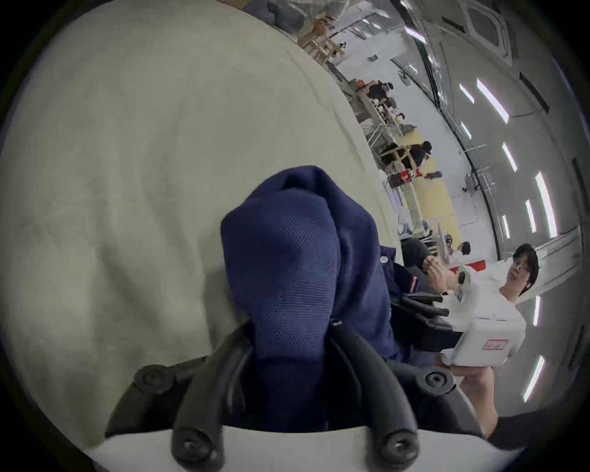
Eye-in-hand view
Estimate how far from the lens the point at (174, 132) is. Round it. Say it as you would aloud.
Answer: nine centimetres
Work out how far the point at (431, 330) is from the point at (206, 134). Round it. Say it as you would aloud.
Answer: twenty-eight centimetres
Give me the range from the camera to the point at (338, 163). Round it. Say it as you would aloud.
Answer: twenty-eight centimetres
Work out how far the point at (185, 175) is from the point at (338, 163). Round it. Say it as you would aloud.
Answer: twenty-five centimetres
